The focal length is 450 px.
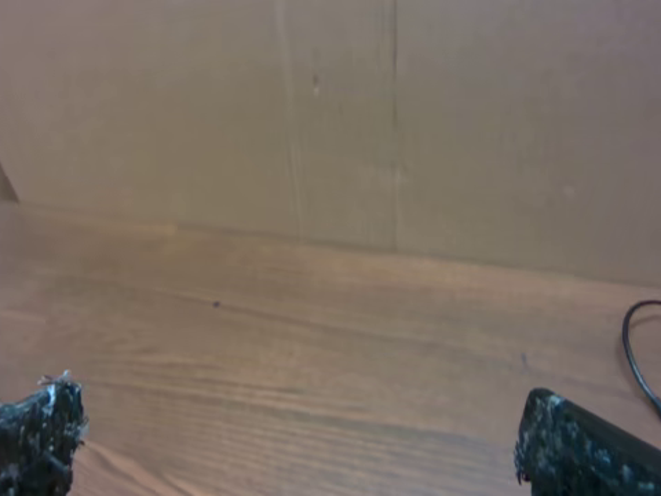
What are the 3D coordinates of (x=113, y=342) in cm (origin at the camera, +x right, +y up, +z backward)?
(-26.3, -11.4, -52.6)

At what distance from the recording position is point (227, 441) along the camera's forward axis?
1.314 ft

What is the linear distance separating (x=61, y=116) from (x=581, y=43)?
76.7cm

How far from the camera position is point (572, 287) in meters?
0.537

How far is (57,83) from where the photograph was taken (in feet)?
2.303

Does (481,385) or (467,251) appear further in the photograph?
(467,251)

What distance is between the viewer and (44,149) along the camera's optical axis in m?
0.799

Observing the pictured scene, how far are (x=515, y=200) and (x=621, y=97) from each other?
5.62 inches

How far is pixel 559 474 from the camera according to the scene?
85 millimetres

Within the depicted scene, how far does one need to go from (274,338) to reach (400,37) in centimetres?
36.0

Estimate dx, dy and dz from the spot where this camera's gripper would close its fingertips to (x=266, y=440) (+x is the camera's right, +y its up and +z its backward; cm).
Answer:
(-5.2, -13.9, -30.4)

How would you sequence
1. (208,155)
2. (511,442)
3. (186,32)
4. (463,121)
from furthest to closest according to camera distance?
(208,155) → (186,32) → (463,121) → (511,442)

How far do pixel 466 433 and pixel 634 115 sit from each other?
345 mm

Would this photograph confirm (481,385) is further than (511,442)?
Yes

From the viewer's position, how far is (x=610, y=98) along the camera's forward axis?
0.448 metres

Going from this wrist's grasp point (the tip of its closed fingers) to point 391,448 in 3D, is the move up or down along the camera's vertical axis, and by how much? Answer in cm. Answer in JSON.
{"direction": "down", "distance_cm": 13.7}

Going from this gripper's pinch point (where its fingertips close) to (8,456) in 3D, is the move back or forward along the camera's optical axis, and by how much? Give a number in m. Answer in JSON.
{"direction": "back", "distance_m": 0.026}

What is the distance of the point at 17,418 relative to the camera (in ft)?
0.235

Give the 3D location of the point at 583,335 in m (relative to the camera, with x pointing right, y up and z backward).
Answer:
(0.260, -0.090, -0.474)

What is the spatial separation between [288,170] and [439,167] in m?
0.207

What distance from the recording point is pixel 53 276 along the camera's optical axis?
661 millimetres

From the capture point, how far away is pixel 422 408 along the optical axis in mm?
415

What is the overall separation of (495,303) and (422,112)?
23.6 centimetres

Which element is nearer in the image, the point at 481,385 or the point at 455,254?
the point at 481,385

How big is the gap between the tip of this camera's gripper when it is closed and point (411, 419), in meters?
0.343

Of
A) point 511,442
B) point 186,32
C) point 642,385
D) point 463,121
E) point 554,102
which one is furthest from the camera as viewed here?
point 186,32

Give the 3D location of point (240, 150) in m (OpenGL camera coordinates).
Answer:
(-0.131, 0.140, -0.638)
